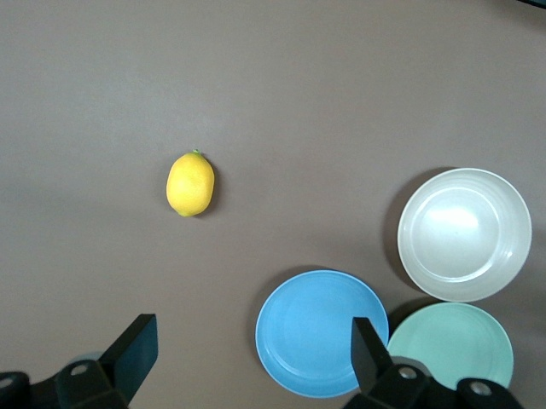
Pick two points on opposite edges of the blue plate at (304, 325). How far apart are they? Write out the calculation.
Real span ≈ 19.8 cm
Edge pixels: (282, 385), (356, 278)
Span in pixels = sqrt((356 - 282)^2 + (385 - 278)^2) = 130 px
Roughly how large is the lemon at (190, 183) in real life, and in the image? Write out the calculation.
Real span ≈ 8.6 cm
Edge pixels: (190, 152), (190, 216)
Span in pixels = 216 - 152 = 64 px
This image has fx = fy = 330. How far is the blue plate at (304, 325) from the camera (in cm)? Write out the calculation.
Depth = focal length * real span / span in pixels = 330 * 19.8 / 130 = 50.3 cm
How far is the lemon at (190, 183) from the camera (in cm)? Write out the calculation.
Depth = focal length * real span / span in pixels = 330 * 8.6 / 64 = 44.3 cm
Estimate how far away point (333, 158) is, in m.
0.490
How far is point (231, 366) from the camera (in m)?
0.518
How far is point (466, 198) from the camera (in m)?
0.487
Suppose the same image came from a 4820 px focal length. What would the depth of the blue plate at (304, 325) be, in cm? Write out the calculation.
Depth = focal length * real span / span in pixels = 4820 * 19.8 / 130 = 734.1 cm
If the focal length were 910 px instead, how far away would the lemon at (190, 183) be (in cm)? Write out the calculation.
Depth = focal length * real span / span in pixels = 910 * 8.6 / 64 = 122.3 cm
